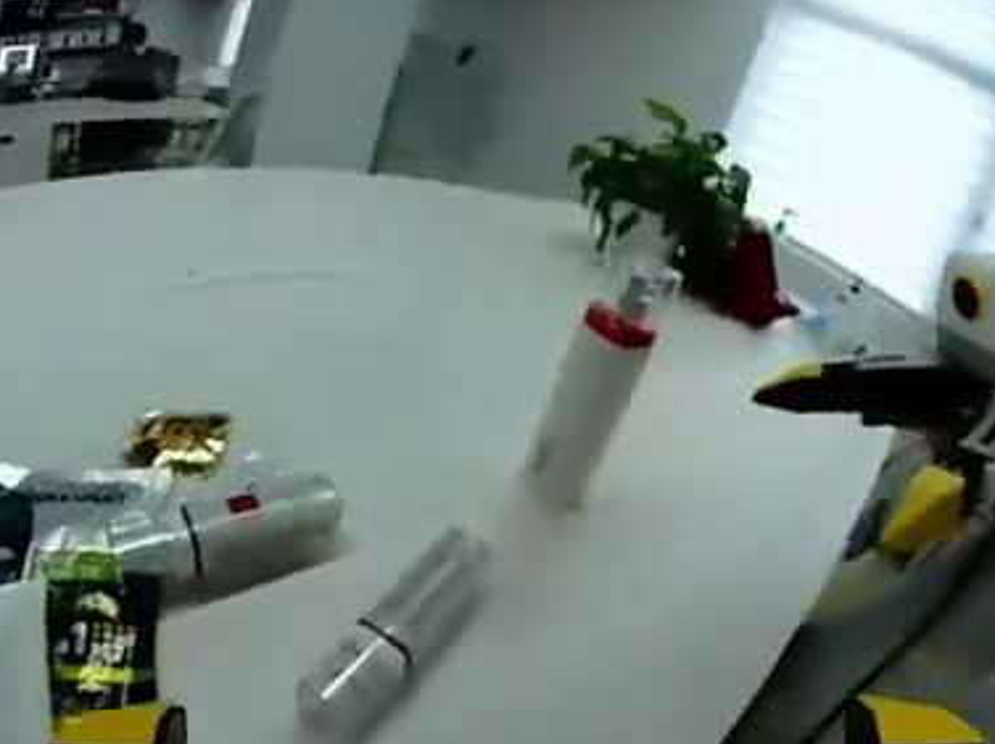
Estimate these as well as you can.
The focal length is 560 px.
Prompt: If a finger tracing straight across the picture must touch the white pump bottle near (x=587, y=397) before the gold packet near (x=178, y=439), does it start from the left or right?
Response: right

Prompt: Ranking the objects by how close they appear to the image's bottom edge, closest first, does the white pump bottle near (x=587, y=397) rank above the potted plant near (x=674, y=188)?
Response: yes

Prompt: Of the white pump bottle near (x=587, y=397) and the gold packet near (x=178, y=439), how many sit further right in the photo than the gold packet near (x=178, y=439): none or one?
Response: one

